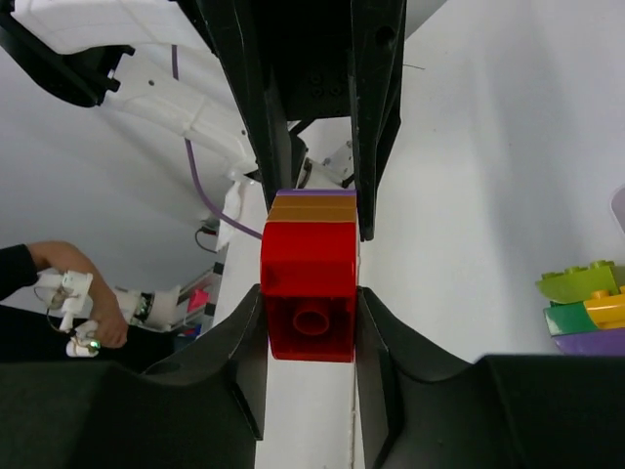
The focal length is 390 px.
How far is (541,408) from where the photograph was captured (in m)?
0.032

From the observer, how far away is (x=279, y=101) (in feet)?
0.605

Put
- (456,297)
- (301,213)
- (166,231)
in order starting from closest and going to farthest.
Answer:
(301,213)
(456,297)
(166,231)

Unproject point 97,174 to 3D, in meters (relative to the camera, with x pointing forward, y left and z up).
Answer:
(1.259, 0.735, 0.214)

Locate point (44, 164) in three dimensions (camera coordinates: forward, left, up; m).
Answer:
(1.211, 0.877, 0.238)

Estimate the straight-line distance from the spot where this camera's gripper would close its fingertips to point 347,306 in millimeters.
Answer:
20

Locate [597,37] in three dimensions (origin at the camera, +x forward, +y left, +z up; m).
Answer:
(0.353, -0.258, 0.187)

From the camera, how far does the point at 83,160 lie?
1198mm

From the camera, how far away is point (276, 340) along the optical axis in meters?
0.139

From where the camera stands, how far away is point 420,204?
472 millimetres

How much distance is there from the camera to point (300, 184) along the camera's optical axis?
0.580 metres

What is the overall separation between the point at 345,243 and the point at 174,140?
1.120 metres

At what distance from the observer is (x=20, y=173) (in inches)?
49.31

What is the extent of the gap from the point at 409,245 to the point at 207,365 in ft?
1.352

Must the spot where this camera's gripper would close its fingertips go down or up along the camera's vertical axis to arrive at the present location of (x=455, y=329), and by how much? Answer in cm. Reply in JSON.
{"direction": "down", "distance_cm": 6.6}

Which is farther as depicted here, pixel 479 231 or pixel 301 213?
pixel 479 231

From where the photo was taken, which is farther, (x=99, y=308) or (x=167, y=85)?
(x=99, y=308)

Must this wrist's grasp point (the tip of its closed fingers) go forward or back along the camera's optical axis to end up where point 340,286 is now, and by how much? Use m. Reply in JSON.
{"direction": "back", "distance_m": 0.022}

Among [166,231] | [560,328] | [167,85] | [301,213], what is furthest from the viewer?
[166,231]

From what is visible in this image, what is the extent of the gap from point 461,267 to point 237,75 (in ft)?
1.021

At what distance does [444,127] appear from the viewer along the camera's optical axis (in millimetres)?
484

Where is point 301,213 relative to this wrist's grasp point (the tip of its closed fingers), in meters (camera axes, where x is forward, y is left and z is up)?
(-0.011, 0.004, 0.031)

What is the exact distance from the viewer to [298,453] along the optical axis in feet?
1.626

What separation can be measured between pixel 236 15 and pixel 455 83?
42.3cm

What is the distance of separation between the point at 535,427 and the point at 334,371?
0.488 meters

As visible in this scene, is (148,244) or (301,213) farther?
(148,244)

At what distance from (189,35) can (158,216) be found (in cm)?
130.8
